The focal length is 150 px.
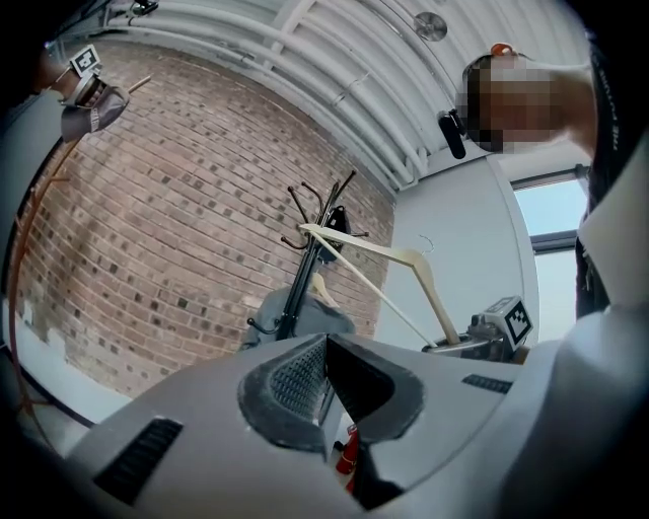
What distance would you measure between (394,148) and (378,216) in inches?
27.53

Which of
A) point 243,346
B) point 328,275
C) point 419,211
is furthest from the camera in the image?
point 419,211

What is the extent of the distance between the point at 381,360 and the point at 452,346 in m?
0.229

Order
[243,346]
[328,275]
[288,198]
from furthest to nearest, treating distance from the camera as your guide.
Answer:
[328,275] > [288,198] > [243,346]

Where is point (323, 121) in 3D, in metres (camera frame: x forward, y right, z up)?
(1.080, -0.012, 1.221)

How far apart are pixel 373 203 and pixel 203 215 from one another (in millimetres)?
1332

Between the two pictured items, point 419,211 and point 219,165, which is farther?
point 419,211

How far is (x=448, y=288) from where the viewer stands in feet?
3.143

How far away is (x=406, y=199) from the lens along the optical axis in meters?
1.553

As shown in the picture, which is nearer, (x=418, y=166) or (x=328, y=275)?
(x=328, y=275)

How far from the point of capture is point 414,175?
1289mm

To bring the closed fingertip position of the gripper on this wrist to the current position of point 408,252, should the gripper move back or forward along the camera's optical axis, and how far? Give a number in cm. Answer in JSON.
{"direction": "forward", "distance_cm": 19.5}

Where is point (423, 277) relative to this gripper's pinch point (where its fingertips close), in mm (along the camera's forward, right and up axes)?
(166, 188, 18)

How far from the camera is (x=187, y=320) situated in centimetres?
51.7

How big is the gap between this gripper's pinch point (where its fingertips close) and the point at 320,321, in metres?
0.457

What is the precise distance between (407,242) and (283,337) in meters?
1.348

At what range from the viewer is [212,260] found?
24.18 inches

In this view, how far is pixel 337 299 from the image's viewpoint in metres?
1.013

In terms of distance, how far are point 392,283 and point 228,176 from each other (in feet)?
4.751

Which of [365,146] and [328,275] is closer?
[328,275]

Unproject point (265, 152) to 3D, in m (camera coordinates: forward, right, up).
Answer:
(0.792, -0.368, 0.656)

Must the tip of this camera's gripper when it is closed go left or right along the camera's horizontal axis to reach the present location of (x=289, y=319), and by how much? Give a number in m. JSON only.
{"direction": "left", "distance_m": 0.133}

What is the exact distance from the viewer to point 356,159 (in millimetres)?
1302

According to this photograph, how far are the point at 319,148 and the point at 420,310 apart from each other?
1.496m

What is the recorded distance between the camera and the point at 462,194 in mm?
1077

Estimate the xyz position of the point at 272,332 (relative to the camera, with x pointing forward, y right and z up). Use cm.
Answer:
(46.3, -17.5, -24.4)

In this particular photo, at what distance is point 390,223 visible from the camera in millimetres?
1518
